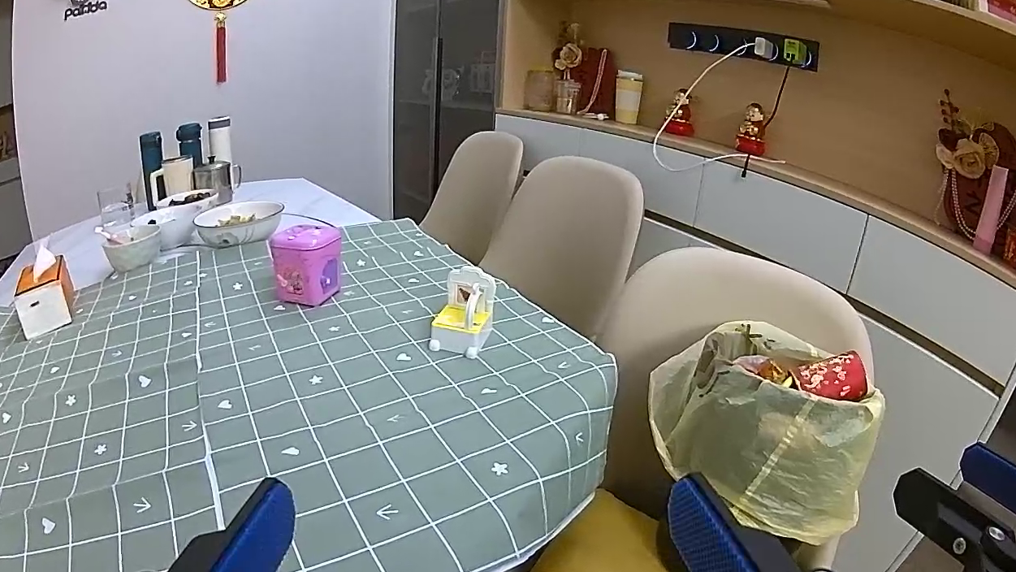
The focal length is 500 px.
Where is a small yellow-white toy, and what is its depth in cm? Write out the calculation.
Pixel: (462, 313)
Edges: (456, 352), (474, 267)
Apparent size = sqrt((474 - 456)^2 + (352 - 267)^2) = 87 px
Real size ≈ 9.9 cm
Depth = focal length * real size / apparent size = 500 * 9.9 / 87 = 56.9 cm
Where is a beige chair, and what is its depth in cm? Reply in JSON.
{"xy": [728, 296], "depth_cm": 57.5}
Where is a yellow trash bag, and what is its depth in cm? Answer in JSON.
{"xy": [765, 435], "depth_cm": 39.8}
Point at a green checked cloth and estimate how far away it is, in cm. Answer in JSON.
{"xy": [201, 418], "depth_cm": 42.3}
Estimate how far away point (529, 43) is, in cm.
150.5
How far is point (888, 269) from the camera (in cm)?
72.0
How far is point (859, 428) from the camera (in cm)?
36.8
